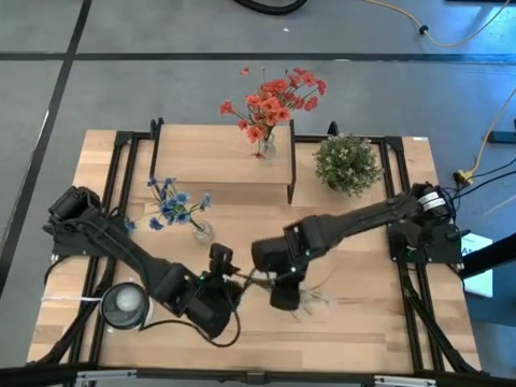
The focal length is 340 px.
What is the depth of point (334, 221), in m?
0.667
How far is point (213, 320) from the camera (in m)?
0.638
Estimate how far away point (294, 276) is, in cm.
77.3
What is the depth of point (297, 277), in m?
0.778
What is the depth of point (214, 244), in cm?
77.2
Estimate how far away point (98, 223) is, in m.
0.628
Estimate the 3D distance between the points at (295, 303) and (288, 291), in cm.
3.0
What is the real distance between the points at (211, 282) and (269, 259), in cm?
14.6
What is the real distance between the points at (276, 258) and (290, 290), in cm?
10.8
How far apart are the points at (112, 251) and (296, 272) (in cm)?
38.6
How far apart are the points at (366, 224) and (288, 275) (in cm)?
22.2
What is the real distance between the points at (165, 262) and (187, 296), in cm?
7.9
